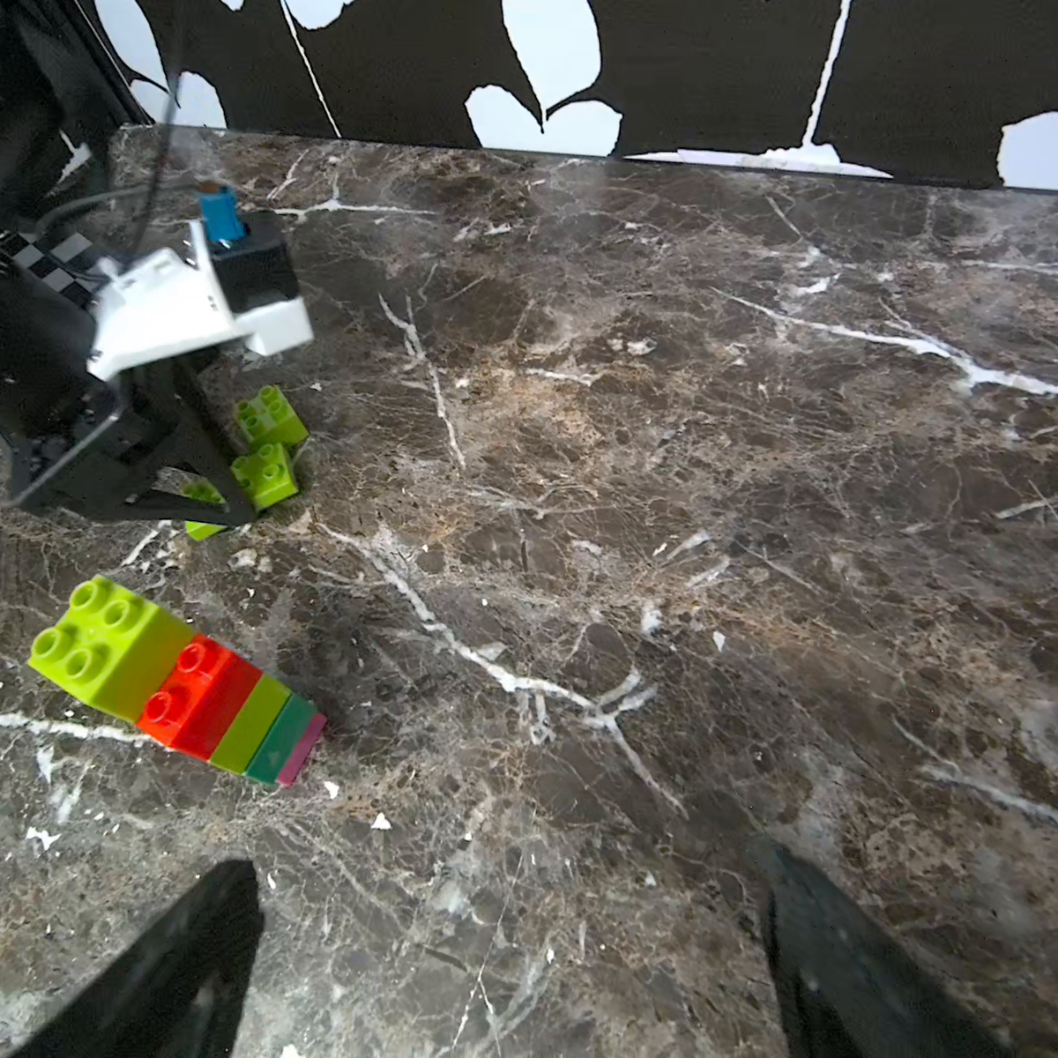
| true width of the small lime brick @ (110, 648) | 0.035 m |
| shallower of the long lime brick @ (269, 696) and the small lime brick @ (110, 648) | the small lime brick |
